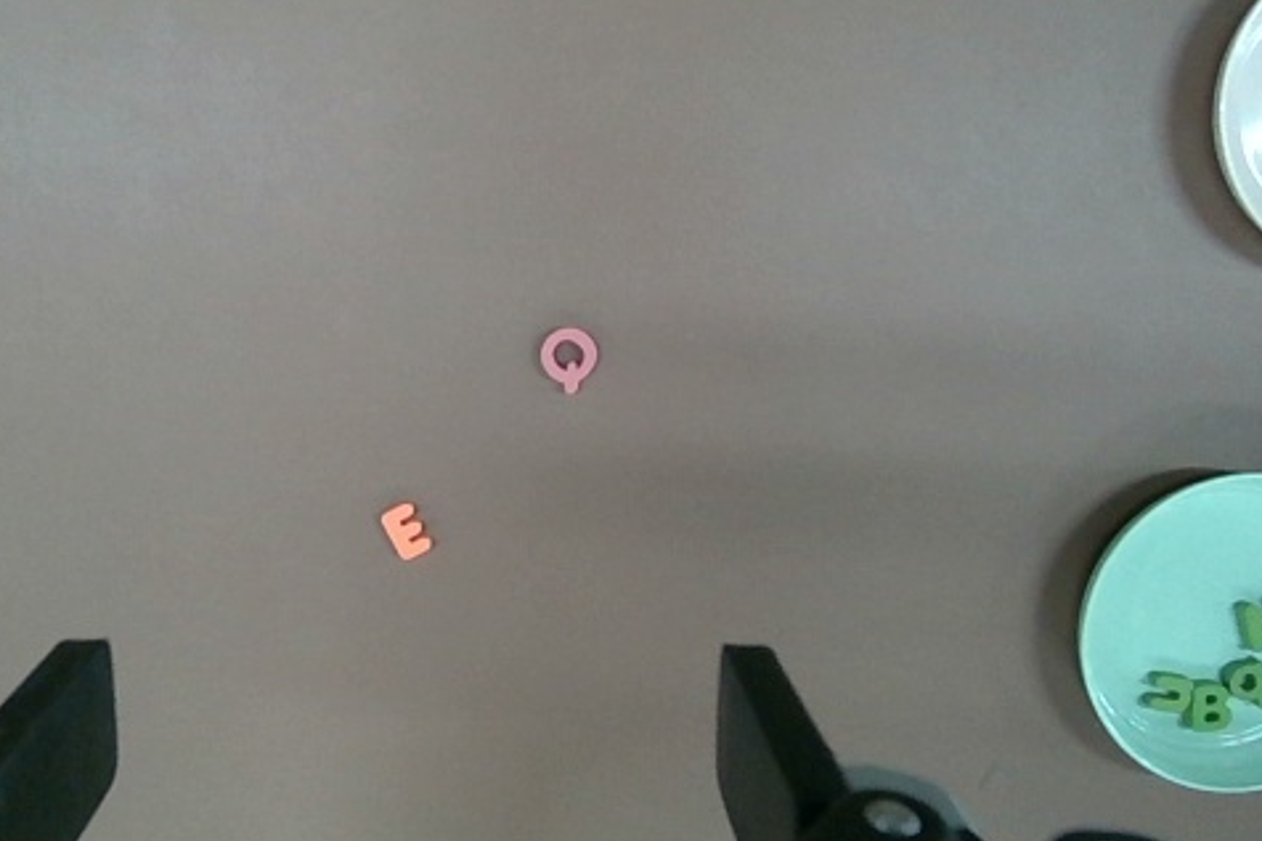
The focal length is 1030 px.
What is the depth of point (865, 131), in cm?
60.9
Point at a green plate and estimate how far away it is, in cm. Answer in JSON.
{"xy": [1234, 539], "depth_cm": 63.2}
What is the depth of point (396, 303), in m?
0.61
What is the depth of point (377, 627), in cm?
63.2
